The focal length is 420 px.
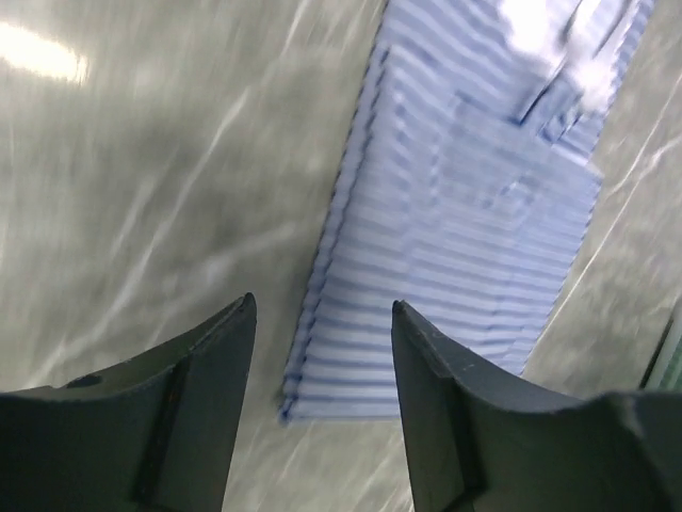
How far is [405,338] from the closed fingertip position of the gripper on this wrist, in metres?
0.038

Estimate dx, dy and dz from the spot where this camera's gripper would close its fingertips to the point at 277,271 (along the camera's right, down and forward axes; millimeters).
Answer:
(-23, -12, 47)

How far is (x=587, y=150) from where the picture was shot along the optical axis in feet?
0.974

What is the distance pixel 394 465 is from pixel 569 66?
286 millimetres

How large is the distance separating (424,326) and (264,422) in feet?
0.444

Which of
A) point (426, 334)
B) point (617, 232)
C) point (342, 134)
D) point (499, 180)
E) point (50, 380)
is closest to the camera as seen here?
point (426, 334)

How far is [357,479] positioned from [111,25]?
268 mm

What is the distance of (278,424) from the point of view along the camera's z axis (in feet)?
0.723

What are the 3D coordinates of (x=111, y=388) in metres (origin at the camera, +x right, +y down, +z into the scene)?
(-0.037, 0.021, 0.068)

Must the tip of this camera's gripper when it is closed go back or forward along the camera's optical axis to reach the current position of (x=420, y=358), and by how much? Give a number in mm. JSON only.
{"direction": "back", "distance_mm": 51}

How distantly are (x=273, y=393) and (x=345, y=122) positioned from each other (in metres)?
0.138

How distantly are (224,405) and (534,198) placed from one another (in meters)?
0.248

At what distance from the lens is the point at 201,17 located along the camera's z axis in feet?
0.497

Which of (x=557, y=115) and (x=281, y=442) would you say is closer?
(x=281, y=442)

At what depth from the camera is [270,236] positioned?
0.189m

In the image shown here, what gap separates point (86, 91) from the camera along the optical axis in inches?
5.50

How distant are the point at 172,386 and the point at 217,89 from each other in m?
0.124

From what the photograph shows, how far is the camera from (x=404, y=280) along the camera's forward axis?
23.8cm

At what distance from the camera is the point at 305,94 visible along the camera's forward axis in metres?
0.180

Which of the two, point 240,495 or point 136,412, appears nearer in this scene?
point 136,412

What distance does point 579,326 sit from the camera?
1.196 feet

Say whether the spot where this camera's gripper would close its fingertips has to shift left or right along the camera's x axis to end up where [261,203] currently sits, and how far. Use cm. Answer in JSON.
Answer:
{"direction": "left", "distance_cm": 2.8}

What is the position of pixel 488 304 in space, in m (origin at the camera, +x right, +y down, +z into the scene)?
(0.101, 0.031, 0.282)

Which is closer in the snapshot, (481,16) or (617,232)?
(481,16)

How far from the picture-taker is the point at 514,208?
27.2 cm

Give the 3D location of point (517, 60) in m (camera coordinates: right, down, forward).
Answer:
(0.103, -0.114, 0.239)

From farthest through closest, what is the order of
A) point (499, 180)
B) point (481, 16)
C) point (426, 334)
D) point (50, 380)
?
1. point (499, 180)
2. point (481, 16)
3. point (50, 380)
4. point (426, 334)
